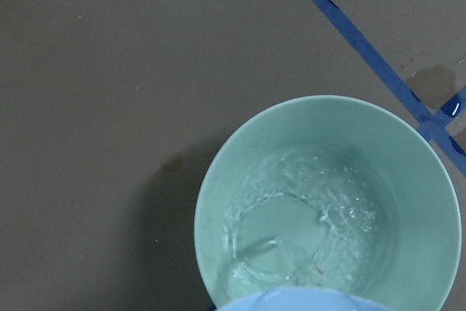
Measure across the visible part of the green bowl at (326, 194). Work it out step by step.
True span ≈ 11.9 cm
Edges: (199, 193), (459, 217)
Span in the image = √((459 - 199)² + (217 - 193)²) = 261 px
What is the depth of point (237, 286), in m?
0.212
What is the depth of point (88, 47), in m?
0.230
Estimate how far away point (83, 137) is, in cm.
22.3
